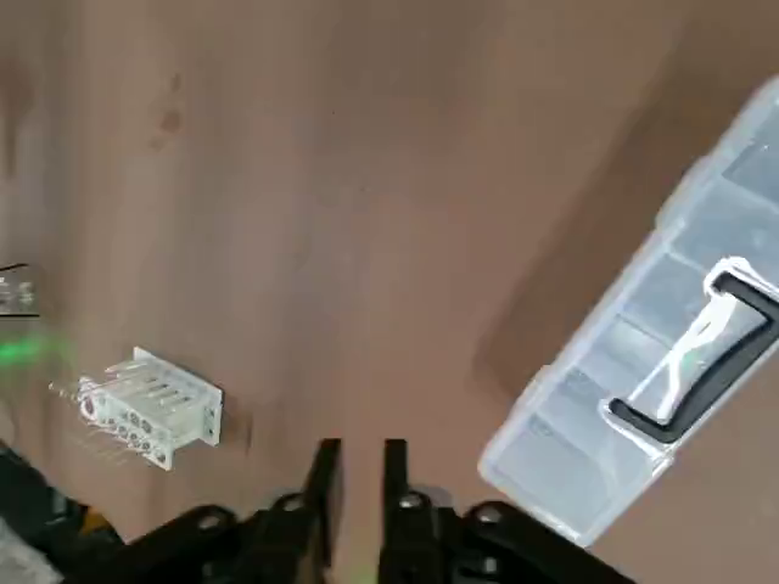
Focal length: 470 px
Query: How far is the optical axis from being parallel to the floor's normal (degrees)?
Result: 30
